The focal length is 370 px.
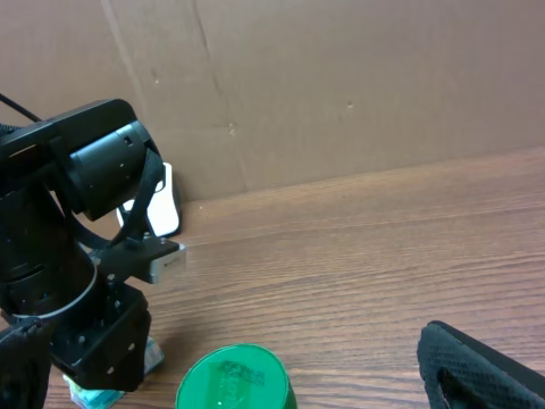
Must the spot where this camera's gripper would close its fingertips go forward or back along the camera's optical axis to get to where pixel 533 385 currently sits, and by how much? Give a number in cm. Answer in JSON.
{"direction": "back", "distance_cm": 3.0}

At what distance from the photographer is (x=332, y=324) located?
13.38 inches

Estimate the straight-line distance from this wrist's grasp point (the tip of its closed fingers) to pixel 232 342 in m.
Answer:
0.27

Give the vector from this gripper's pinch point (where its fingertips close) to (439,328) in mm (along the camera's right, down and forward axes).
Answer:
(47, -5, -5)

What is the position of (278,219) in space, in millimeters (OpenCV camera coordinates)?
(8, 22, 541)

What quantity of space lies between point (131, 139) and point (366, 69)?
1.366 feet

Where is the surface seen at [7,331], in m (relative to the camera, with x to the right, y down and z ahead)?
(-0.057, 0.027, 0.075)

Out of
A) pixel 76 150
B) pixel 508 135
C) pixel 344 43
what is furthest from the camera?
pixel 508 135

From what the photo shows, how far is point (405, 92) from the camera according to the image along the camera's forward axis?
554 mm

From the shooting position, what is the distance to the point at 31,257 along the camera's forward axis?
207 mm

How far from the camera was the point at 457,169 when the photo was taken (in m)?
0.56

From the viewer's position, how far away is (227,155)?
63.2 centimetres

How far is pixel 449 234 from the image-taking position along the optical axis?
421 millimetres

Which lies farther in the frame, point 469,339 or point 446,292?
point 446,292

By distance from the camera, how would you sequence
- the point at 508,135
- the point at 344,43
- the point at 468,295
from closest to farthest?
the point at 468,295
the point at 344,43
the point at 508,135

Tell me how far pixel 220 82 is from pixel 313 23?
162 mm

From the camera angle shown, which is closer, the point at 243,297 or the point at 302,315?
the point at 302,315

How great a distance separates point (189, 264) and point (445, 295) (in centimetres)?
30.1

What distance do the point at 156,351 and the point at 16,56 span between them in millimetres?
579

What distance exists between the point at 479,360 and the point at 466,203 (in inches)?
17.43

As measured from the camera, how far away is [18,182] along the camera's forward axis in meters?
0.20

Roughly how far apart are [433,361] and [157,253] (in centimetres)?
24.2

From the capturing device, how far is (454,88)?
0.55 metres

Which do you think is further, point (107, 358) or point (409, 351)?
point (409, 351)

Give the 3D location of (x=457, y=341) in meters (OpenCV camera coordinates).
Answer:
(0.040, 0.030, 0.083)

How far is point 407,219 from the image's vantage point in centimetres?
46.8

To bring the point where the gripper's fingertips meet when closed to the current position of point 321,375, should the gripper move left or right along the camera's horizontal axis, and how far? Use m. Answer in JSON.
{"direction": "right", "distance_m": 0.046}
